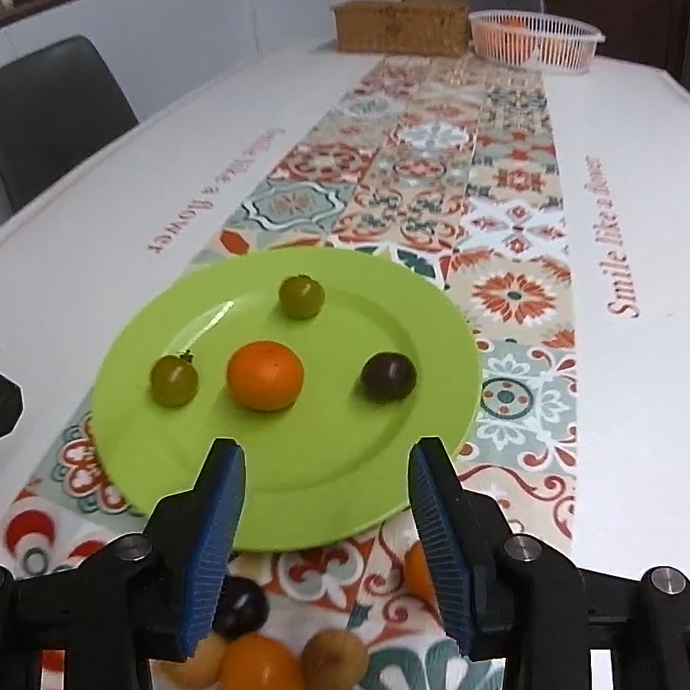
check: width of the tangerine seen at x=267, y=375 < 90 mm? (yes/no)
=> yes
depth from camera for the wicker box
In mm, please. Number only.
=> 841
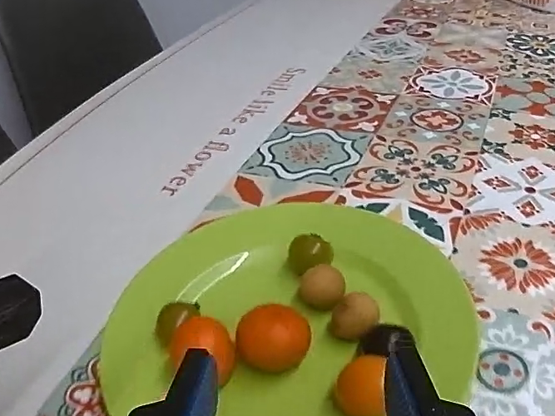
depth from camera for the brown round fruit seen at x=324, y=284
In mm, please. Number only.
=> 305
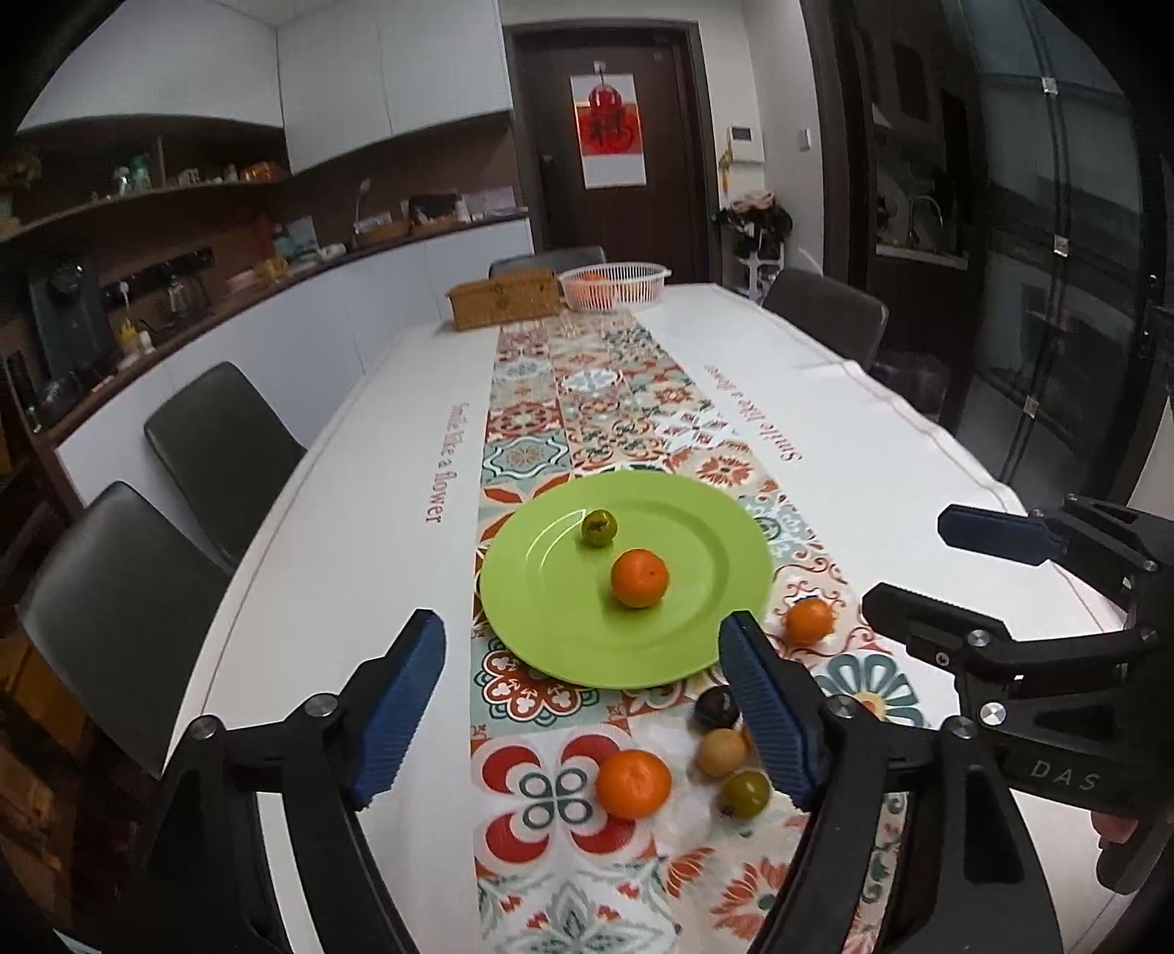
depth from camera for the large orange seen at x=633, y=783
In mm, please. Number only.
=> 193
